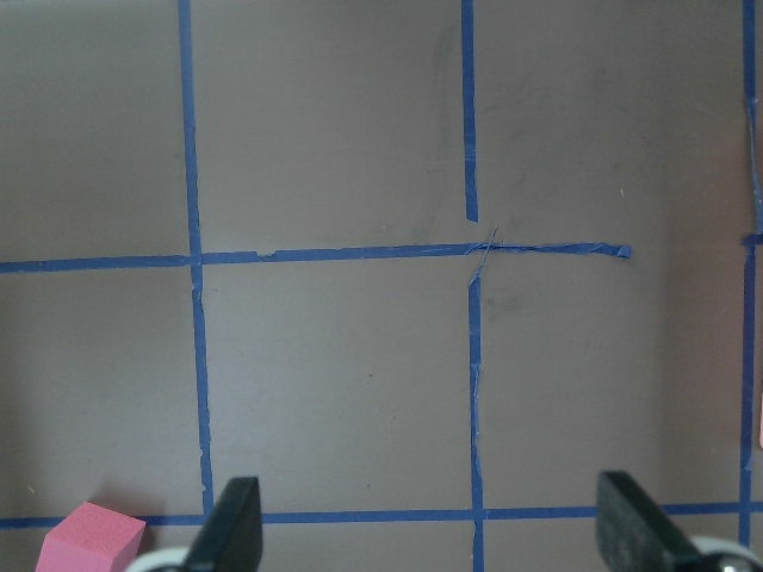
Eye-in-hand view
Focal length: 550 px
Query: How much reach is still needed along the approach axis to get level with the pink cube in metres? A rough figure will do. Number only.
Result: 0.28
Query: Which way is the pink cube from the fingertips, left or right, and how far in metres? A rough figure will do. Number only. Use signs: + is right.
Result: -0.25
